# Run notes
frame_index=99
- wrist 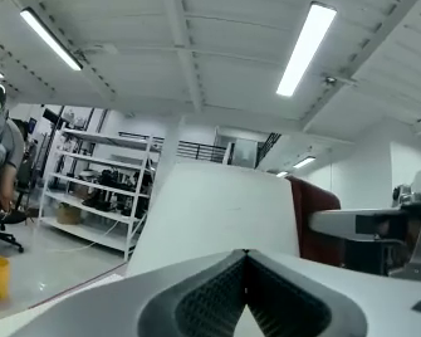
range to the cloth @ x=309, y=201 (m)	0.2
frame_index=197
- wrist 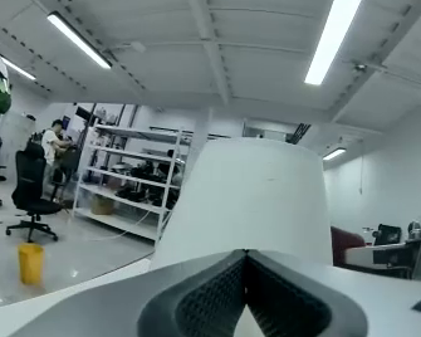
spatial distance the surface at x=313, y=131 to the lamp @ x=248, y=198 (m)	4.5
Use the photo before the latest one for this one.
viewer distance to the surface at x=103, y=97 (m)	3.4
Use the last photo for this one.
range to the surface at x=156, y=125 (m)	6.0
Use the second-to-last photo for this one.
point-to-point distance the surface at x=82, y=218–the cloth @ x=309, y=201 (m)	4.5
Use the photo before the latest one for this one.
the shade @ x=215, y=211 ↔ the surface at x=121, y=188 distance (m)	3.3
